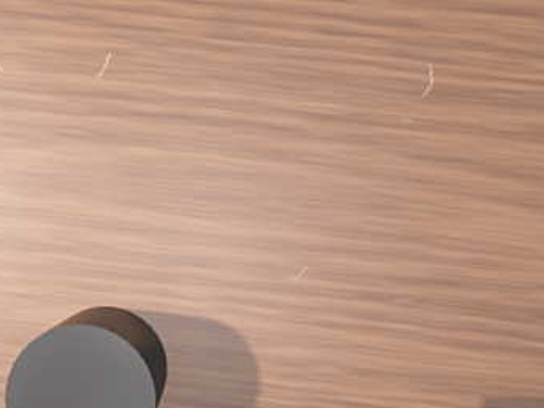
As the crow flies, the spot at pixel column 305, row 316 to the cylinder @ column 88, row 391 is 0.077 m.
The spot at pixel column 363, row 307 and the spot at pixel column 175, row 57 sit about 0.108 m from each other.
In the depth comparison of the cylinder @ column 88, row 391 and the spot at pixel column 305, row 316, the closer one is the cylinder @ column 88, row 391.
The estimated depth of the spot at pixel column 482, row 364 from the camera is 0.176 m.
